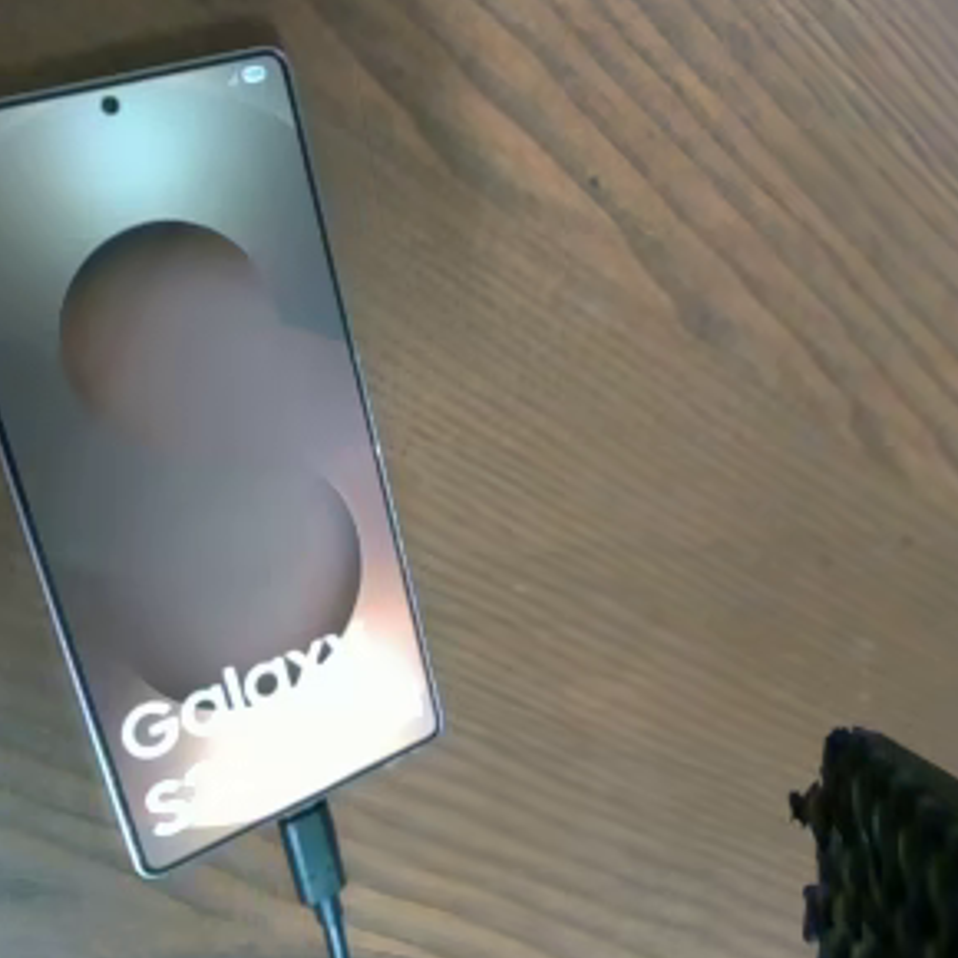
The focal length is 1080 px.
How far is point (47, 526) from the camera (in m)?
0.208
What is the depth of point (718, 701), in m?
0.317
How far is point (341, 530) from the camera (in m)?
0.238
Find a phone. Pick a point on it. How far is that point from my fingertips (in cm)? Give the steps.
Where the fingertips would meet: at (350, 787), depth: about 9.5 cm
Phone: at (123, 209), depth: about 20.8 cm
Forward = object depth - fingertip depth = 20.8 - 9.5 = 11.3 cm
Right of the fingertips: about -4.5 cm
Down from the fingertips: about -7.2 cm
Distance = sqrt(forward^2 + right^2 + down^2) = sqrt(11.3^2 + (-4.5)^2 + (-7.2)^2) = 14.1 cm
